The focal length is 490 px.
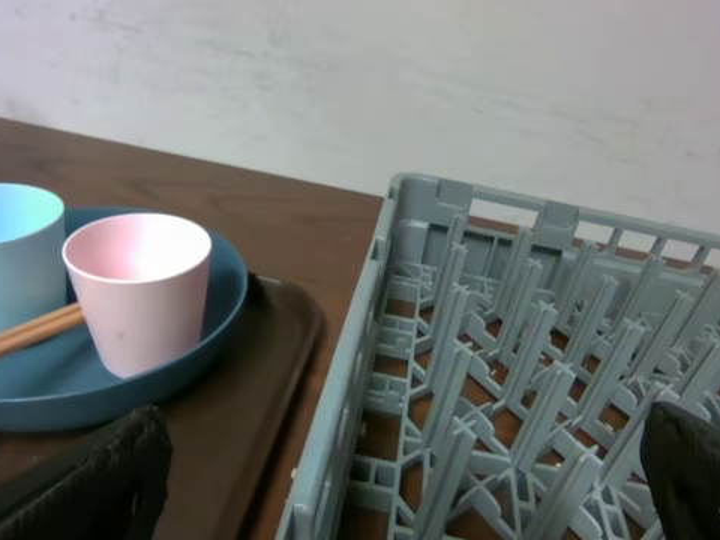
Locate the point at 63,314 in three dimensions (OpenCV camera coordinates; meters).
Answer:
(-0.169, 0.025, 0.291)

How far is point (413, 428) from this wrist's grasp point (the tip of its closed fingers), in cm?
20.0

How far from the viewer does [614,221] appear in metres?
0.380

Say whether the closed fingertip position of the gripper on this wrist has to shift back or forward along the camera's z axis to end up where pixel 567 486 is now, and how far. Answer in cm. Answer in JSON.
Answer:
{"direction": "forward", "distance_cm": 10.2}

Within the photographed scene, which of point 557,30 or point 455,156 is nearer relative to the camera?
point 557,30

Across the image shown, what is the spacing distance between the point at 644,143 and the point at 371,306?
0.442 meters

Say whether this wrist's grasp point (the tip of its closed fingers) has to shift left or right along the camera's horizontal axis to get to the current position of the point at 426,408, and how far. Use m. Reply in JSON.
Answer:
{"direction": "right", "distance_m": 0.036}

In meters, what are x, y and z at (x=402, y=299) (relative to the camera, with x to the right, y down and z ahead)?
(0.035, 0.023, 0.390)

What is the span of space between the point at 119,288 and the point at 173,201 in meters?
0.293

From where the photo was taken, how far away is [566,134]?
534 millimetres

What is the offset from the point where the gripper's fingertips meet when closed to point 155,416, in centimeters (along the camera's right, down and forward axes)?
(-4.5, -0.7, 0.0)

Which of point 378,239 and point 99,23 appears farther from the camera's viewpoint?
point 99,23

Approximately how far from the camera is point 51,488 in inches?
2.68

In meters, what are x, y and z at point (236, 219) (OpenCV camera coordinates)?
(-0.125, -0.051, 0.507)

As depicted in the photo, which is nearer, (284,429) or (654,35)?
(284,429)

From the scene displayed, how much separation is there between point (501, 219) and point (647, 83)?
21.5 cm

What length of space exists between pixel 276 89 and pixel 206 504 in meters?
0.457

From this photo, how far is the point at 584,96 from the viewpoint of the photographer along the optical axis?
51.2 centimetres

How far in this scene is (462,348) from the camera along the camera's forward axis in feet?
0.755

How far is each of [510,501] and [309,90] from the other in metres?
0.471

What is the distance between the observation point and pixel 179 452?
10.66 inches

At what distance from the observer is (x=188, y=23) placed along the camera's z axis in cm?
54.8

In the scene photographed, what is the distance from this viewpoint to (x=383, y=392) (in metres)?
0.306

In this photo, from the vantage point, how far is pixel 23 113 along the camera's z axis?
2.092 ft

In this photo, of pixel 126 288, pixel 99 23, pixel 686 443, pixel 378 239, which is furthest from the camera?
pixel 99 23

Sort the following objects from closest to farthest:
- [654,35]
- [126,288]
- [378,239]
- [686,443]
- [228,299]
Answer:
[686,443] < [126,288] < [378,239] < [228,299] < [654,35]

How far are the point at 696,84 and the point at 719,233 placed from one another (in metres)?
0.186
